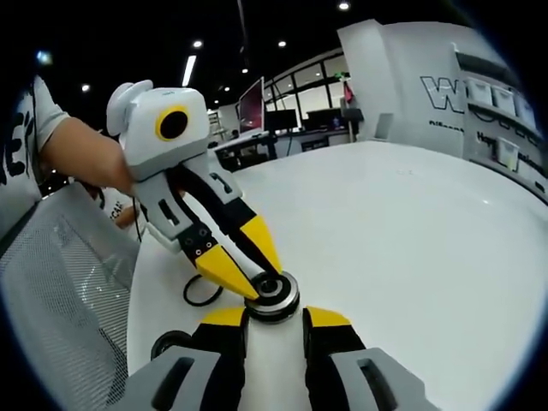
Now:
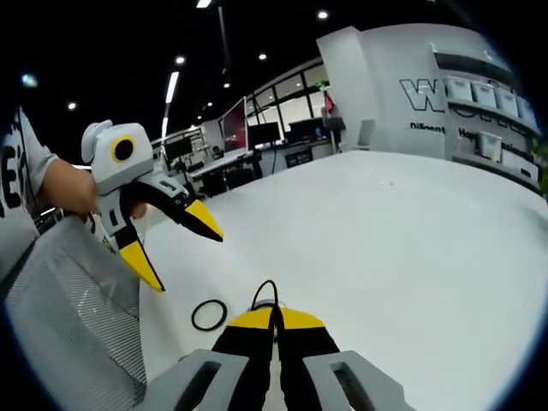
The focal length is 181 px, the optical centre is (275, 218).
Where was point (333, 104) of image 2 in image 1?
[352, 95]
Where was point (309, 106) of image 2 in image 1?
[328, 96]
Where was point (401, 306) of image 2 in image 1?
[421, 297]
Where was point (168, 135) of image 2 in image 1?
hidden
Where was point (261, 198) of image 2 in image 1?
[274, 176]
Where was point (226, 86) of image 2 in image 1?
[244, 71]
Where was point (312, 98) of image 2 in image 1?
[332, 88]
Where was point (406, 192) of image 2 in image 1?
[424, 181]
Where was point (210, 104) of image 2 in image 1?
[227, 88]
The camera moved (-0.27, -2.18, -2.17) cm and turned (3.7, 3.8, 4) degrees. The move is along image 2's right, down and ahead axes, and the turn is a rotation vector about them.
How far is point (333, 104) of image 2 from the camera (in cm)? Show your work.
In image 1: (352, 95)
Lens distortion: too large to triangulate
Depth by eye: about 203.5 cm
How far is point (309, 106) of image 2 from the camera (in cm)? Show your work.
In image 1: (328, 96)
Lens distortion: too large to triangulate
Depth by eye: about 310.3 cm
